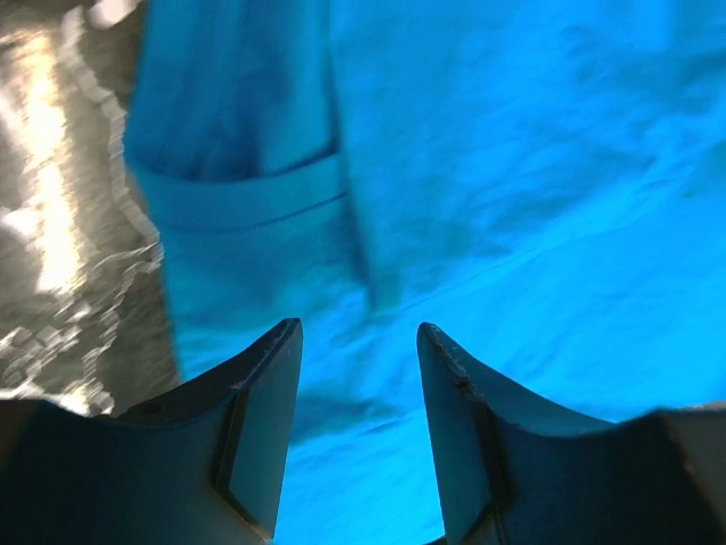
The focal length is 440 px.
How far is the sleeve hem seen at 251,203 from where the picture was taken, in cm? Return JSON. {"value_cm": 13.4}
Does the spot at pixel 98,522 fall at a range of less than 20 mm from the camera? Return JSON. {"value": false}
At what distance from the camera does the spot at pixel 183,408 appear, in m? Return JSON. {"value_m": 0.074}
